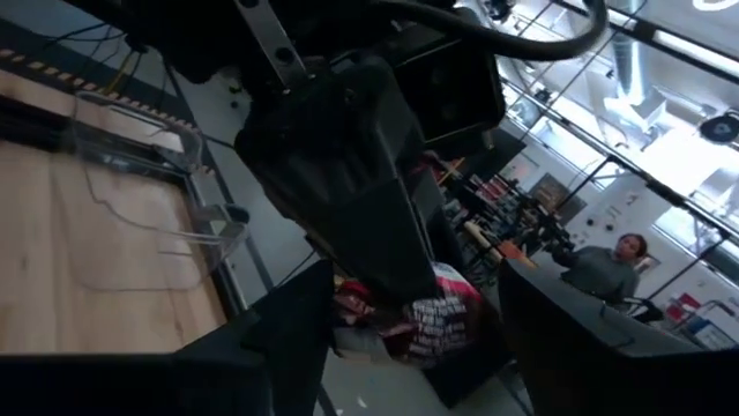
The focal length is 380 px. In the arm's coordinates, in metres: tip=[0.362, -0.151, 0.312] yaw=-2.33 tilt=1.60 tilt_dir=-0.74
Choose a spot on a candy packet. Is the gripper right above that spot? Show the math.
Candy packet: pixel (433, 318)
Going straight down, the gripper lands at: (409, 274)
Offset right in the image: about 0.010 m
Offset up in the image: about -0.012 m
Image right, in the arm's axes = (cos(yaw), sin(yaw)) = (cos(-2.33), sin(-2.33)) = (-0.688, -0.725)
Image up, in the arm's axes = (-sin(yaw), cos(yaw)) = (0.725, -0.688)
Move = offset right * image right + offset up * image up = 0.010 * (-0.688, -0.725) + (-0.012) * (0.725, -0.688) = (-0.016, 0.001) m
Target = tip + move = (0.362, -0.151) + (-0.016, 0.001) = (0.346, -0.150) m
Length of the move = sqrt((-0.016)^2 + 0.001^2) = 0.016 m
Lined up (within 0.02 m)? 0.016 < 0.02, so yes
